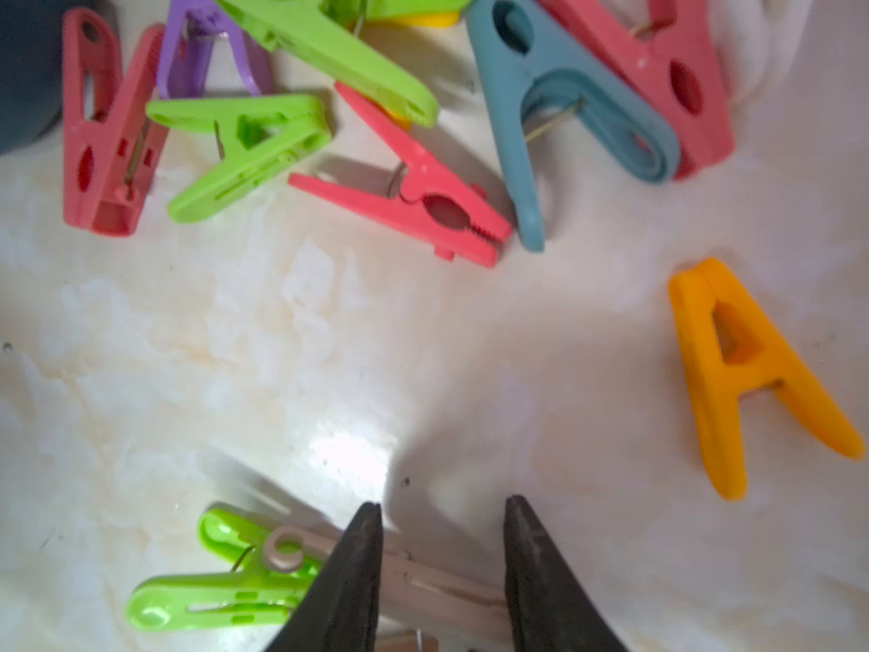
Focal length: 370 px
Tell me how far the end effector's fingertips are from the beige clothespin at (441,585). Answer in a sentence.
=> The beige clothespin at (441,585) sits 16 mm from the gripper's fingertips.
